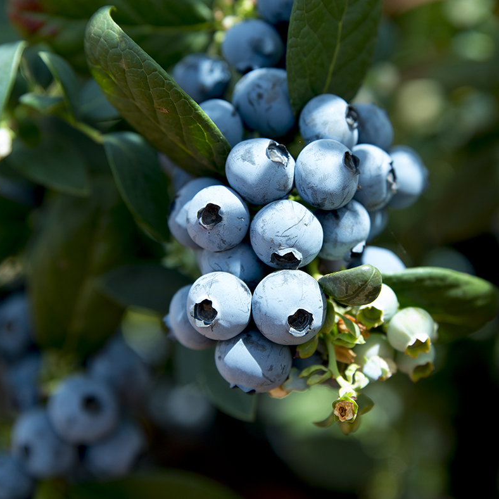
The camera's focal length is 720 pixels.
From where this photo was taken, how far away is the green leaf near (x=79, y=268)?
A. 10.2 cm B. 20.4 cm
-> B.
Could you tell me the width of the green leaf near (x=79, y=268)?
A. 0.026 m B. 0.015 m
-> A.
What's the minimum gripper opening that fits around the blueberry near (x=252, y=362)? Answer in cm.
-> 1.5 cm
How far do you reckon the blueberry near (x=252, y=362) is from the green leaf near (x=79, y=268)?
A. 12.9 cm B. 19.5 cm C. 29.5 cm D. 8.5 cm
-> D.
